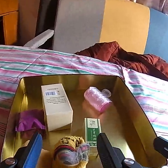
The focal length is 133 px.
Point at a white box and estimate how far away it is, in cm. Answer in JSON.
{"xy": [58, 110], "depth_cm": 24.9}
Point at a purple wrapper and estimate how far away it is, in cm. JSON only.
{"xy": [29, 122], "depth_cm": 25.5}
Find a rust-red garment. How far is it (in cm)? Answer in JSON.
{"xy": [137, 59], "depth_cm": 61.6}
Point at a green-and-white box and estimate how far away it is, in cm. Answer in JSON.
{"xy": [92, 130], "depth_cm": 24.1}
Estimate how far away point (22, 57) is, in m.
0.534
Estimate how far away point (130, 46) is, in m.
0.918
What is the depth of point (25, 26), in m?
1.229
